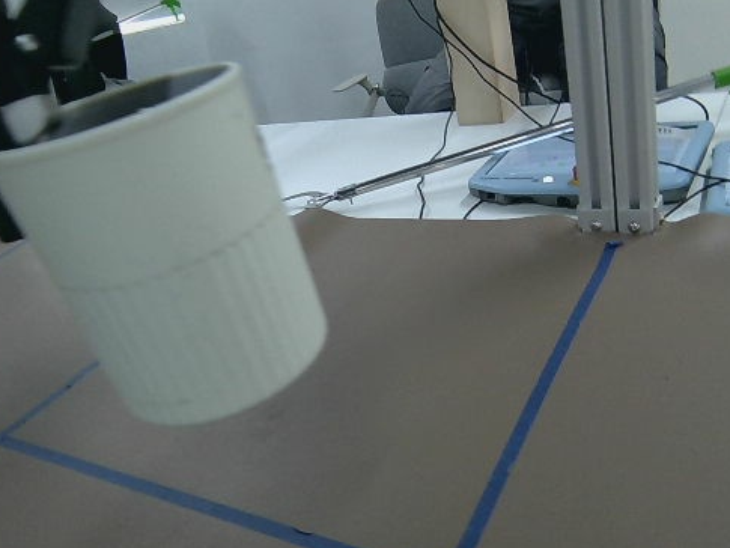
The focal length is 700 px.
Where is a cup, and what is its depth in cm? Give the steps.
Location: (178, 271)
Edges: (60, 290), (286, 211)
Apparent size = √((286 - 60)² + (290 - 211)²) = 239 px
True size ≈ 8.0 cm
Depth = focal length · true size / apparent size = 700 · 8.0 / 239 = 23.4 cm
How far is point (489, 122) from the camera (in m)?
1.299
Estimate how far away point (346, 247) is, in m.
0.721
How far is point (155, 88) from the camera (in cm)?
24.8
